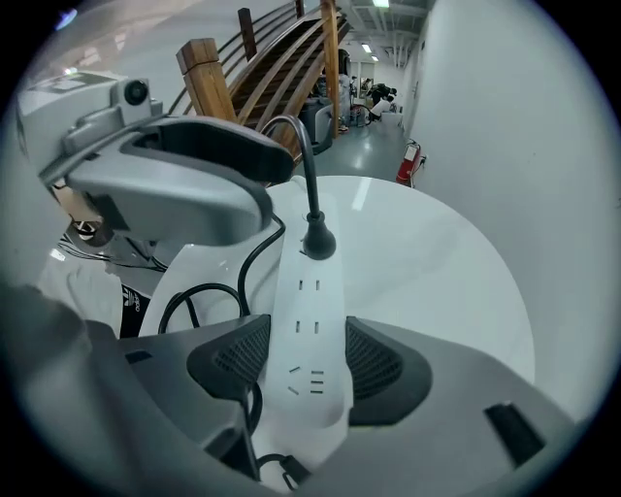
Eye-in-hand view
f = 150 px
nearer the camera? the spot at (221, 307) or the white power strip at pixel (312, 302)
white power strip at pixel (312, 302)

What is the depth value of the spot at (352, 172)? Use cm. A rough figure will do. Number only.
167

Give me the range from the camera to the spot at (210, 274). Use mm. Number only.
164

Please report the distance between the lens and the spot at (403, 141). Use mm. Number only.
2203

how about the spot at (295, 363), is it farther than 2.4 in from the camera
Yes

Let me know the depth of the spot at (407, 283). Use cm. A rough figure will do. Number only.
14

